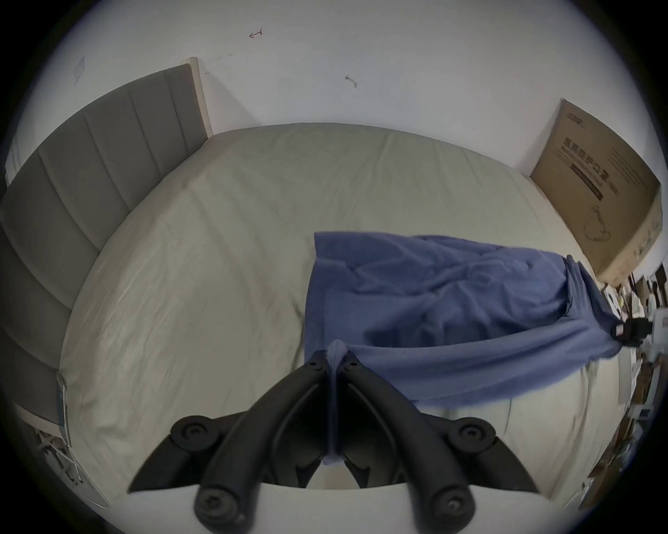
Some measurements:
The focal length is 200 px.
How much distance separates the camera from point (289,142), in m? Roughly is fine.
Around 0.47 m.
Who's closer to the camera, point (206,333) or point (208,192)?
Point (206,333).
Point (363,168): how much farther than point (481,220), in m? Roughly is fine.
Around 0.07 m.
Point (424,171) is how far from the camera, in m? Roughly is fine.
Around 0.40 m.
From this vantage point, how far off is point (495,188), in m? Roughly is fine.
Around 0.40 m.
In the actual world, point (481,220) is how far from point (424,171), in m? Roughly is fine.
Around 0.18 m.
